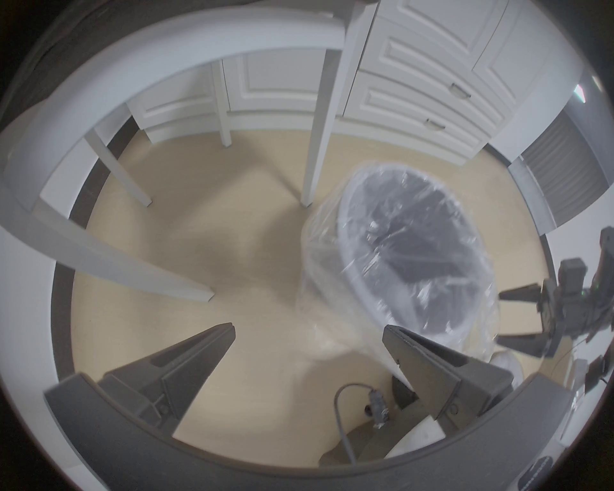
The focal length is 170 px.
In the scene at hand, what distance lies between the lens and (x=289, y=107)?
47.0 centimetres

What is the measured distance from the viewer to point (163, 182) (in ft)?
1.365

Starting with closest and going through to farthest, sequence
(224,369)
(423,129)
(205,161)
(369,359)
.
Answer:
(224,369) < (369,359) < (205,161) < (423,129)

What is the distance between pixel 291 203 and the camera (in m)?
0.441

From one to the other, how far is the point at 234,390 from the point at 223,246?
32.8cm

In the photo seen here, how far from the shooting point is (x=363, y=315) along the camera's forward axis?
0.451ft

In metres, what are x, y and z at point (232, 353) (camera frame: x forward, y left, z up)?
(0.292, 0.156, -0.227)

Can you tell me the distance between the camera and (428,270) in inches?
9.09

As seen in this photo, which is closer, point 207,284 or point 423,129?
point 207,284

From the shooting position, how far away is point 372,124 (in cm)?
54.0

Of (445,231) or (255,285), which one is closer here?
(445,231)

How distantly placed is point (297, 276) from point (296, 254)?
53 millimetres

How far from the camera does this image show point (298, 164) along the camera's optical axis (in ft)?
1.633

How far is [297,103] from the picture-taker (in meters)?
0.455

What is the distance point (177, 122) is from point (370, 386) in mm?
1028

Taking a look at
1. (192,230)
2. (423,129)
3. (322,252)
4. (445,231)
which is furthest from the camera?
(423,129)

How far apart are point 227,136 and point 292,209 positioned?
352mm

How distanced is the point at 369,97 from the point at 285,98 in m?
0.287

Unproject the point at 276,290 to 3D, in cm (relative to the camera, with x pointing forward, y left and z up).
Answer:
(35.5, 6.6, -9.9)

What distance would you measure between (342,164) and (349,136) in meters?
0.196

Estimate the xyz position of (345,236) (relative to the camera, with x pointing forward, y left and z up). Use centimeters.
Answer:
(15.2, -3.6, 0.8)

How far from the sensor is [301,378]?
0.950ft
